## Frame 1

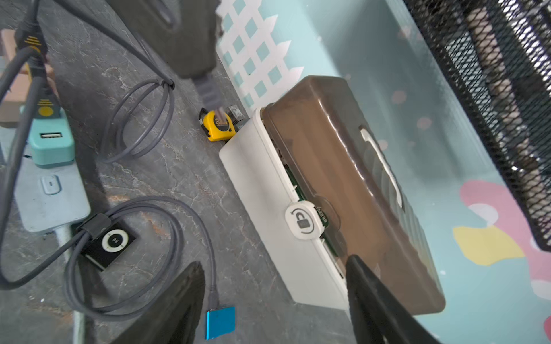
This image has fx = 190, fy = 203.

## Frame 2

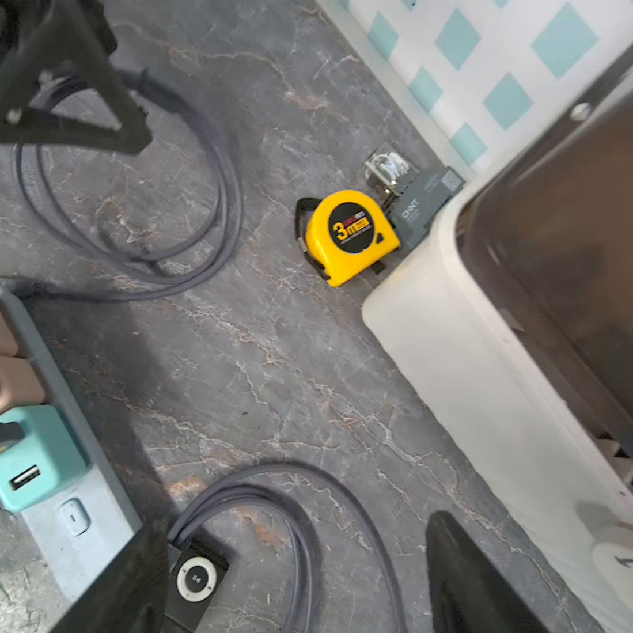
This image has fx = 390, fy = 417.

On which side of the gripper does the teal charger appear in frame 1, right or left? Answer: left
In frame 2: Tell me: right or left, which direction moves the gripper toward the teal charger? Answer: left
